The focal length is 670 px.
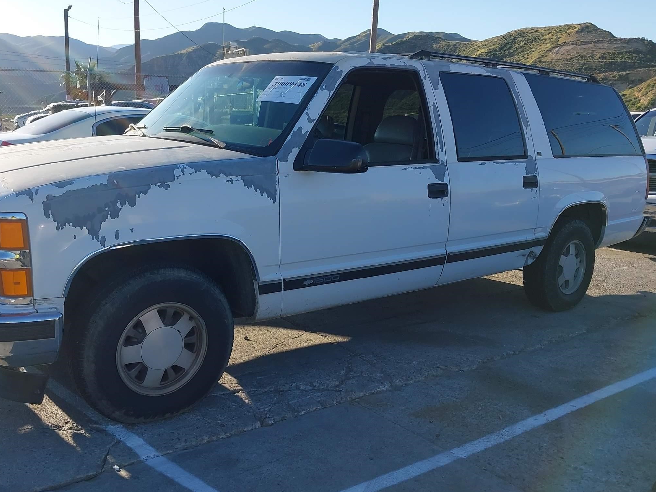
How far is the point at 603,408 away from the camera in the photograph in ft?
13.5

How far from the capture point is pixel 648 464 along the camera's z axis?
350 cm

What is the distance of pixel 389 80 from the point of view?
4.95 m

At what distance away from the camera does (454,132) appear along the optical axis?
469 centimetres

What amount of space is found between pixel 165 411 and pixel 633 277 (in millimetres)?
5860

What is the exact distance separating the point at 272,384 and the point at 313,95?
5.89 feet

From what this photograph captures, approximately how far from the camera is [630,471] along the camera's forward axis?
3434 mm

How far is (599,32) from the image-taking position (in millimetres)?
41038

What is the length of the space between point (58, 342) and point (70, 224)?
1.80 feet

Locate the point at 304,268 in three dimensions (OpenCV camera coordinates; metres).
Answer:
(-0.14, 0.13, 3.91)

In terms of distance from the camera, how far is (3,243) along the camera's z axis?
2.90 m

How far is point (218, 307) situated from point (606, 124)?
4243mm

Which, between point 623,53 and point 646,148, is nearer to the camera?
point 646,148

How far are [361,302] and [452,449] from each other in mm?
1875

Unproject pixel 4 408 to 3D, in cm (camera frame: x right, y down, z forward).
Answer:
(-181, 91, 371)

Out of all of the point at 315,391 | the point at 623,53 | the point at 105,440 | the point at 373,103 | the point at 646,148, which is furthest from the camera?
the point at 623,53

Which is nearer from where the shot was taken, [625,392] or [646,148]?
[625,392]

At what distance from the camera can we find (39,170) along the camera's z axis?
3194mm

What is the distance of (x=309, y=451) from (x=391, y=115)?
8.50ft

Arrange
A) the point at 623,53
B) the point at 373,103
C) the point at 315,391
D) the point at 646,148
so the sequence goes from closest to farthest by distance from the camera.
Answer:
1. the point at 315,391
2. the point at 373,103
3. the point at 646,148
4. the point at 623,53

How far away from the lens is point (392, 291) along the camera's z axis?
4.49m

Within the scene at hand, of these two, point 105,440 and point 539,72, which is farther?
point 539,72

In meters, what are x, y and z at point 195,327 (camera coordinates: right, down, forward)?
(-0.72, 0.44, 3.60)
